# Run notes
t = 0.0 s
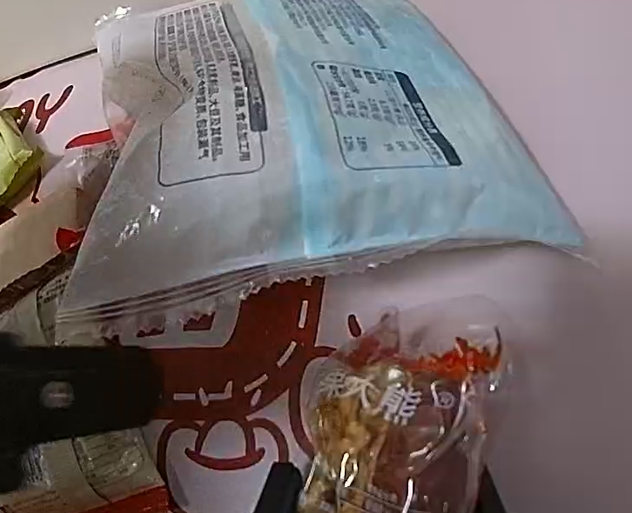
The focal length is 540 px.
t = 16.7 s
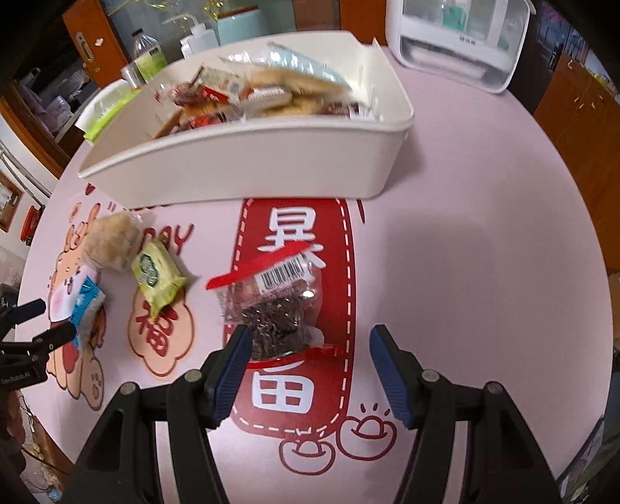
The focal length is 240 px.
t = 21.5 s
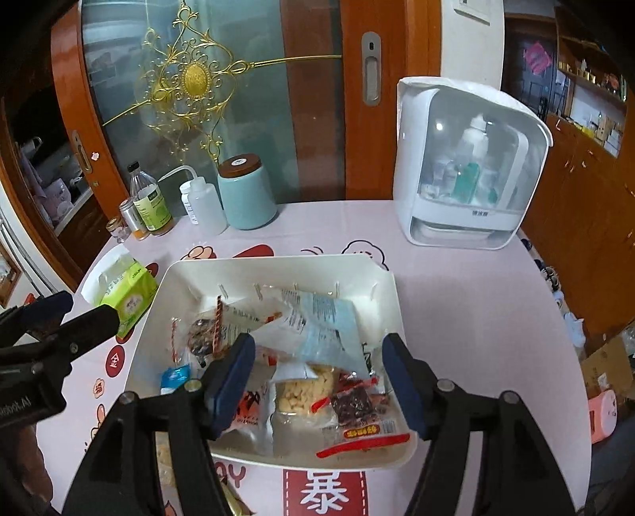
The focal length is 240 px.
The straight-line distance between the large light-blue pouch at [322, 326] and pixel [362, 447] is 13 cm.
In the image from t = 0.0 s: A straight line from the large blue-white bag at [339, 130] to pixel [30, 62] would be 24 cm long.
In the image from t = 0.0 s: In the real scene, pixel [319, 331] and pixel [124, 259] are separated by 6 cm, point to point.
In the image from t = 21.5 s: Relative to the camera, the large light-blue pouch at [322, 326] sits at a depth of 25 cm.
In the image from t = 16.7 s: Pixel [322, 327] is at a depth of 16 cm.
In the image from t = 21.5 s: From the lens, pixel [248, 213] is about 46 cm away.
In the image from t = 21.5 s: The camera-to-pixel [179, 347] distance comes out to 25 cm.
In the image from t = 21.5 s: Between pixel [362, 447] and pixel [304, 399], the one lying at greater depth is pixel [304, 399].
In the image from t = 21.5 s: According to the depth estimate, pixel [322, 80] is 37 cm from the camera.
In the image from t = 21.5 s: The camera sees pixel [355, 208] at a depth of 52 cm.
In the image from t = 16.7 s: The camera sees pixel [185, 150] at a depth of 13 cm.
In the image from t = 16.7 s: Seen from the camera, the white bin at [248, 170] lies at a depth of 16 cm.
